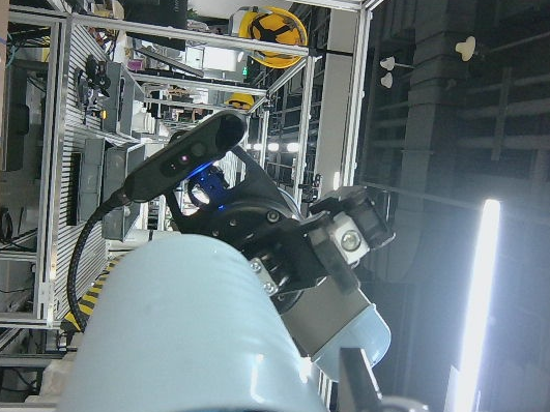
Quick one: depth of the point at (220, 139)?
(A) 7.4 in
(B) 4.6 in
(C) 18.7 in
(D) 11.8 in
D

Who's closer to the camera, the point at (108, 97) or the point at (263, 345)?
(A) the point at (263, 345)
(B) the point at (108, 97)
A

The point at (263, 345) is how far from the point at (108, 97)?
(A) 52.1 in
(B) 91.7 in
B

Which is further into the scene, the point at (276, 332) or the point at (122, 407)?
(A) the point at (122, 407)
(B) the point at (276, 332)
B

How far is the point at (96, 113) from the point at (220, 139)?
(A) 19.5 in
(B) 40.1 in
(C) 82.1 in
C

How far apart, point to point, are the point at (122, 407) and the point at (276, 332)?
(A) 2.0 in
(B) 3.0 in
A

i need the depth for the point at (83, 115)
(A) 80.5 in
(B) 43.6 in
A

